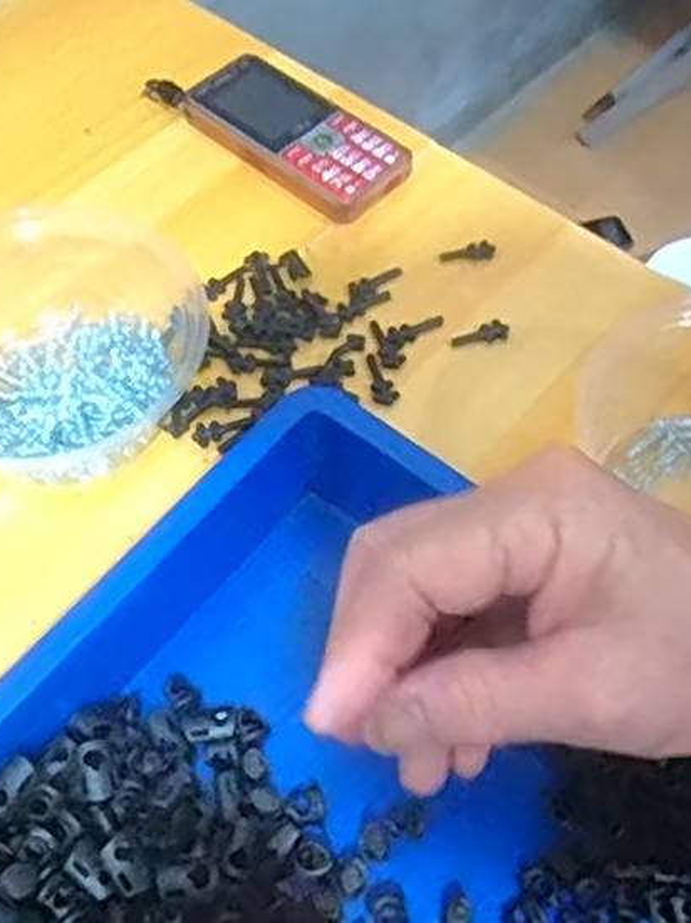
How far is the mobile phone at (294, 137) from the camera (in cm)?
52.3
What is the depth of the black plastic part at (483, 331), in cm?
45.6
